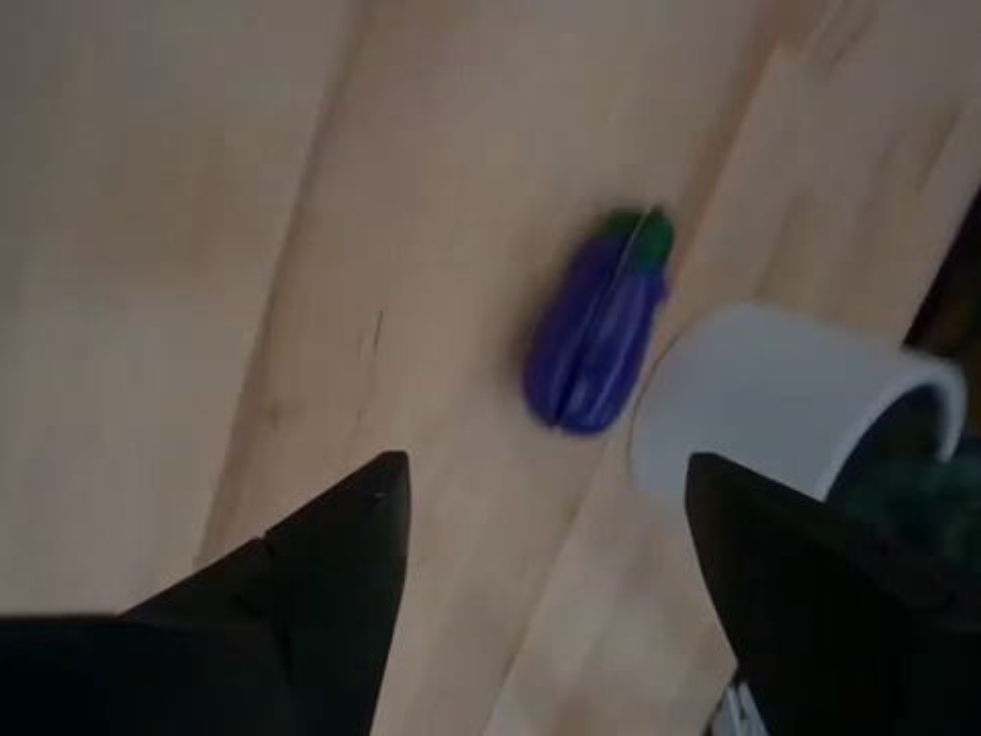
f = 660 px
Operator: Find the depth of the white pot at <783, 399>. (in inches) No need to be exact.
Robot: 8 in
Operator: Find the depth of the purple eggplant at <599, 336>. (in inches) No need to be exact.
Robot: 8 in
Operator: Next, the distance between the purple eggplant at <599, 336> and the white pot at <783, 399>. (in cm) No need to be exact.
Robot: 7 cm
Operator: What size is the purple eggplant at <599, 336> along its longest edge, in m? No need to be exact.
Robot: 0.07 m
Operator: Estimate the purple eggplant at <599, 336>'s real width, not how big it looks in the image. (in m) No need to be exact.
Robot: 0.03 m
